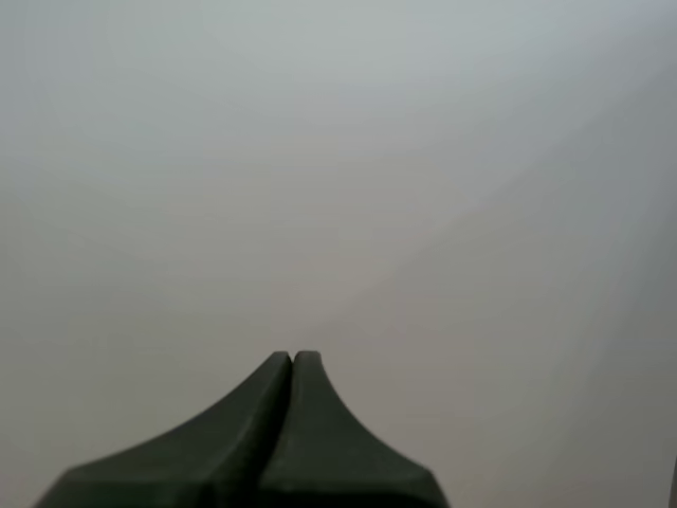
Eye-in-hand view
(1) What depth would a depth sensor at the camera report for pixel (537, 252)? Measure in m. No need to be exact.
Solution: ~0.39 m.
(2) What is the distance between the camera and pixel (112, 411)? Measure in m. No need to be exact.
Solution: ~0.40 m.
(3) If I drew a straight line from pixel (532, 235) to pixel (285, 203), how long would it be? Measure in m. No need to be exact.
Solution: ~0.24 m.
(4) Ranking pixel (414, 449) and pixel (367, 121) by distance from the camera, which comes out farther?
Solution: Pixel (414, 449).
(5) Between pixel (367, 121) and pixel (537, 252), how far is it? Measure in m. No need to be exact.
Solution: ~0.21 m.
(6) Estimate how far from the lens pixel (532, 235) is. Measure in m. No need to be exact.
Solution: ~0.39 m.
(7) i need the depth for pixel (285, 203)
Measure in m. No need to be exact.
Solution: ~0.37 m.
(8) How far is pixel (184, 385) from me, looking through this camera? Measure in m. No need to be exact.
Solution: ~0.40 m.
